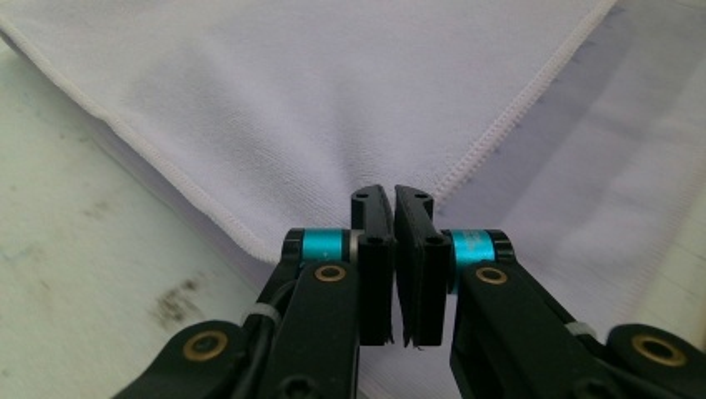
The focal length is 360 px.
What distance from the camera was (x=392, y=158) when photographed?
169mm

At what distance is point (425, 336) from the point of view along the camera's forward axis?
8.3 cm

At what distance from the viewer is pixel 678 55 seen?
9.65 inches

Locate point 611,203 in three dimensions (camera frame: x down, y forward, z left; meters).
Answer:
(0.002, 0.181, -0.130)

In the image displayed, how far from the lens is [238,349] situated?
2.15 inches

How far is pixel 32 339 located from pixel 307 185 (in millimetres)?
129

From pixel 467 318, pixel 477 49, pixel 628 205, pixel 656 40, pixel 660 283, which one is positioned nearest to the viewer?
pixel 467 318

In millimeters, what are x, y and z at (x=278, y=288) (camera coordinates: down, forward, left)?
(18, 75, 15)

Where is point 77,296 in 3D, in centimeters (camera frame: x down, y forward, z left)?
(4.3, 15.7, 12.1)

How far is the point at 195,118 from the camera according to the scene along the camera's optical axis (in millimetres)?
190

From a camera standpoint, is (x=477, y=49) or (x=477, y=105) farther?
(x=477, y=49)

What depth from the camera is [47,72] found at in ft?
0.673

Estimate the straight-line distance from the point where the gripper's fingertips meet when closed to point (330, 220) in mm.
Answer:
45

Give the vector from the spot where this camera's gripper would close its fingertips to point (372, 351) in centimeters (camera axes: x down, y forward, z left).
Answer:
(5.3, 3.0, 0.2)

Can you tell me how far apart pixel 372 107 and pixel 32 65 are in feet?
0.800

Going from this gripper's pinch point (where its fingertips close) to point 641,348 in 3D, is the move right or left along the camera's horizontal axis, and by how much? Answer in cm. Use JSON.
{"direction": "right", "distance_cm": 3.5}

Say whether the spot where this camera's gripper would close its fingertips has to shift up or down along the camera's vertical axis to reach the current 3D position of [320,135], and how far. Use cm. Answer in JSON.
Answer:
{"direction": "up", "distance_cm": 3.9}

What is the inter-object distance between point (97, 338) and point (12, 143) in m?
0.141

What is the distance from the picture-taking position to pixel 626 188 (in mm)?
185

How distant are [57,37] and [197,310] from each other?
20.0cm

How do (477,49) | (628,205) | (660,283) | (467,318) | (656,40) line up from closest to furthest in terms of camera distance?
(467,318), (660,283), (628,205), (477,49), (656,40)

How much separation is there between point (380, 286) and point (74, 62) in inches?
9.39

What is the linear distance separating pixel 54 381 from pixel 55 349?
12 mm

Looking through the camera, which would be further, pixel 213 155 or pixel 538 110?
pixel 538 110

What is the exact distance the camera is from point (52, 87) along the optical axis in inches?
9.25

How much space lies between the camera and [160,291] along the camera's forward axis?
15.8 cm

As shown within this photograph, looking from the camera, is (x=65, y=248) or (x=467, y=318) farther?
(x=65, y=248)
